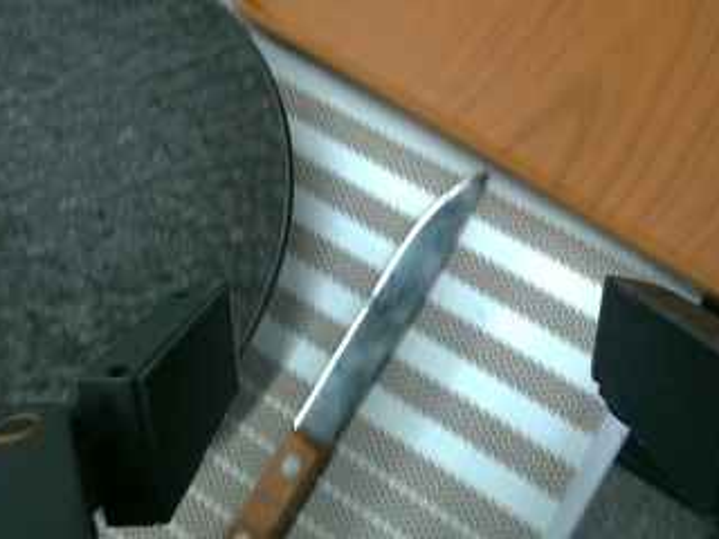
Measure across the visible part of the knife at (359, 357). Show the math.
Real size: about 1.6 cm
Edge pixels: (340, 346), (381, 370)
Size in the image = sqrt((381 - 340)^2 + (370 - 346)^2) = 48 px
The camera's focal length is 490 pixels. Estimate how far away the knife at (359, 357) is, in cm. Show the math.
Distance from the camera = focal length * real size / size in the image = 490 * 1.6 / 48 = 16.3 cm
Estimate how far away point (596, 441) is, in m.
0.156
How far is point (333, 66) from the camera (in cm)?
18.6
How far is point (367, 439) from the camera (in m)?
0.163
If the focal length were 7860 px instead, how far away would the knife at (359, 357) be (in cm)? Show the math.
Distance from the camera = focal length * real size / size in the image = 7860 * 1.6 / 48 = 262.0 cm
